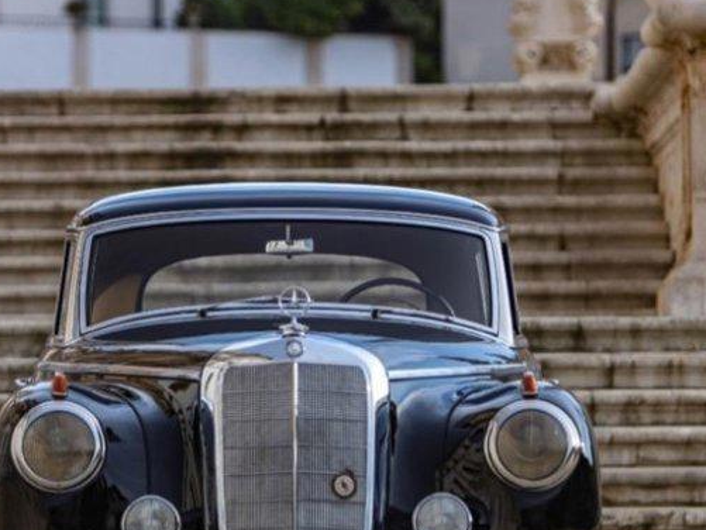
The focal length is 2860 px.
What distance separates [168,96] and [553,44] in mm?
9546

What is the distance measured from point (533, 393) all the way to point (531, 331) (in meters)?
5.74

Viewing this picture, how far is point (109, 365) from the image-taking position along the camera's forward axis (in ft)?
28.4

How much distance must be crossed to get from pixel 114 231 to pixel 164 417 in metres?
1.33

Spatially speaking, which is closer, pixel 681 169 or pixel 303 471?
pixel 303 471

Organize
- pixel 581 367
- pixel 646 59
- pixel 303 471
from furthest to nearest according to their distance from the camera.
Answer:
1. pixel 646 59
2. pixel 581 367
3. pixel 303 471

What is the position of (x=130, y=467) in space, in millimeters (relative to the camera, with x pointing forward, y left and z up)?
(8147, 636, -578)

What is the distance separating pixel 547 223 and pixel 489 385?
837 cm

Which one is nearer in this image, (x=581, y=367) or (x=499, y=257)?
(x=499, y=257)

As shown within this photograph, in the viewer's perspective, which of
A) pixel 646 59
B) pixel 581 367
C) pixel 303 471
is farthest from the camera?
pixel 646 59

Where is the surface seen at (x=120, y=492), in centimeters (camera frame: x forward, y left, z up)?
(811, 66, -65)

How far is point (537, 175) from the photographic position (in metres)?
17.2

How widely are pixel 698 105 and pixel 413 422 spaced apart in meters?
7.80

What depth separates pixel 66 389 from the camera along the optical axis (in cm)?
831

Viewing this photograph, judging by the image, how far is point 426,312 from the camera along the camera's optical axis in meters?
9.26

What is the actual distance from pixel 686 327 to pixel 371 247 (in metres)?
5.22

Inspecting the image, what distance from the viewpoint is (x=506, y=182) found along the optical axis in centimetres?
1720

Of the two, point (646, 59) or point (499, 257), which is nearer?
point (499, 257)

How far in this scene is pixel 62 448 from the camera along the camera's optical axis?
26.6ft

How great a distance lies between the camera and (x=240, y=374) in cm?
819

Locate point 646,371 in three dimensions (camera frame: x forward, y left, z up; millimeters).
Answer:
(13776, -1407, -511)

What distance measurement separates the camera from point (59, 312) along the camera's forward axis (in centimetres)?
942

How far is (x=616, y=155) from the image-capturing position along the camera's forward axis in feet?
58.0
